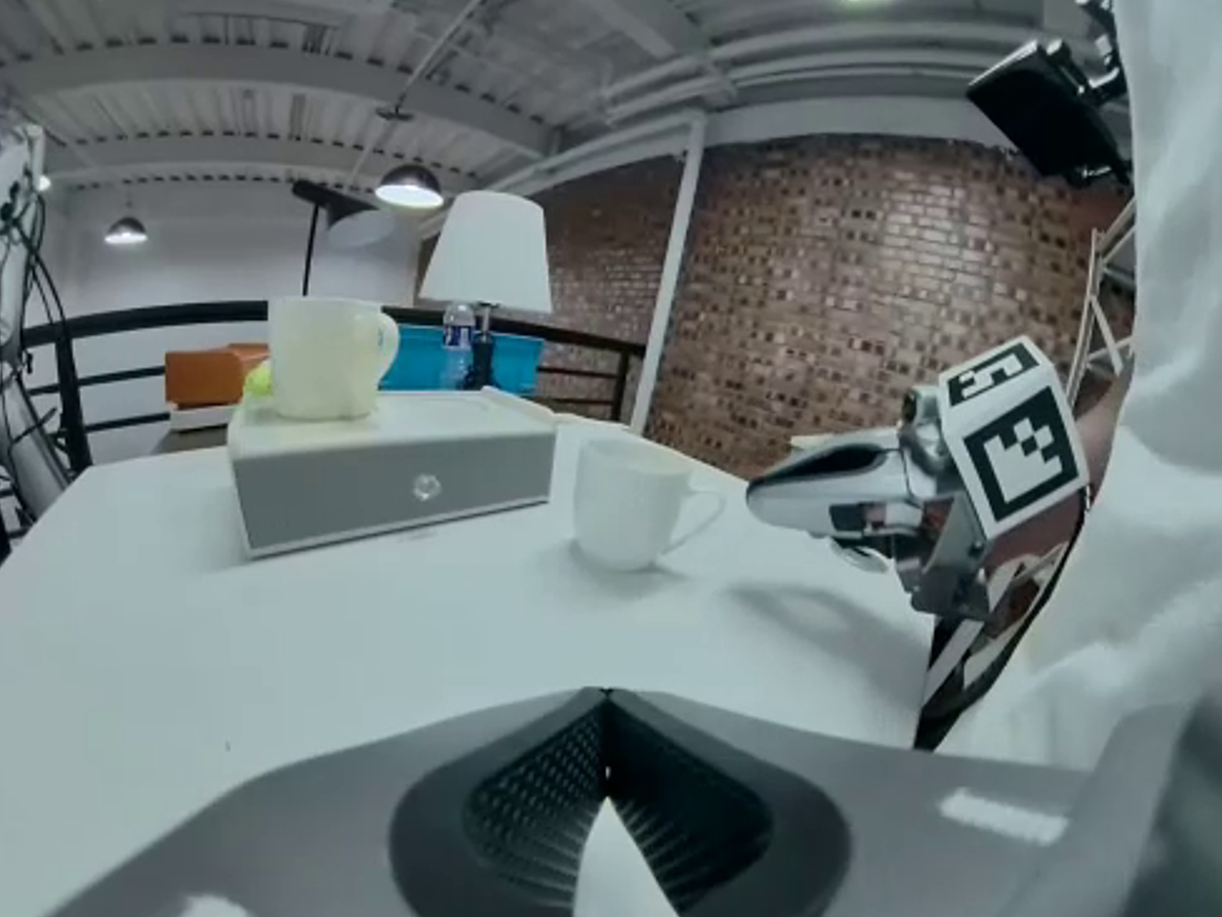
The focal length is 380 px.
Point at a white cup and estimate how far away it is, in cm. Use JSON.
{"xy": [634, 487], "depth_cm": 22.6}
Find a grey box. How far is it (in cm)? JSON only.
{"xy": [429, 459], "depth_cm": 25.2}
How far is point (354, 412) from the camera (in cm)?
24.8
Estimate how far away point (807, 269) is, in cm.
164.0
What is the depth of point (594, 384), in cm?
277.9
